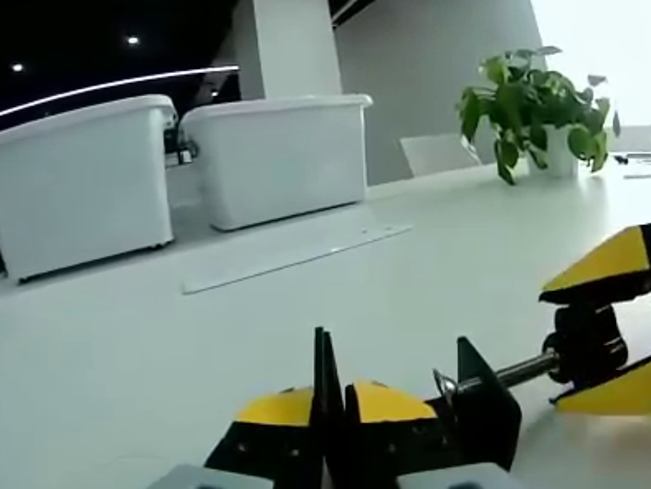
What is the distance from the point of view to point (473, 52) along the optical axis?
2364mm

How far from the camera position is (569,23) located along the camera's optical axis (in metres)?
1.526

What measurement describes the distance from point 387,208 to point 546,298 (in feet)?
1.788

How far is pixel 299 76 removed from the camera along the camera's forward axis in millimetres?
2707

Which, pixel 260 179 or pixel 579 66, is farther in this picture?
pixel 579 66

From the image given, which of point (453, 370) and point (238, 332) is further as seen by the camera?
point (238, 332)

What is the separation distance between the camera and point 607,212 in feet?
1.140

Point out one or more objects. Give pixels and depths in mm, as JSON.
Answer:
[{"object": "long white desk", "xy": [128, 359], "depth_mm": 209}, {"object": "potted green plant", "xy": [536, 109], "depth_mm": 602}]

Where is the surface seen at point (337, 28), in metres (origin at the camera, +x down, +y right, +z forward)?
(-2.898, 0.151, 4.034)

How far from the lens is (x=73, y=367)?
0.195 m

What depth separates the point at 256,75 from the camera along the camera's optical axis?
8.777 feet

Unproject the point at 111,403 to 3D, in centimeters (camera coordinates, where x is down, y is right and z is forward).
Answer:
(9.4, -12.3, 15.7)

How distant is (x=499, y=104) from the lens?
0.662 meters

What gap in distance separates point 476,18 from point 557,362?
305.1 centimetres

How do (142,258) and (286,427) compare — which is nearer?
(286,427)

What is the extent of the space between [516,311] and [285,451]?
18.2cm

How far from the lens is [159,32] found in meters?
3.235

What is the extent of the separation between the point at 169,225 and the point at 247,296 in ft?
1.267
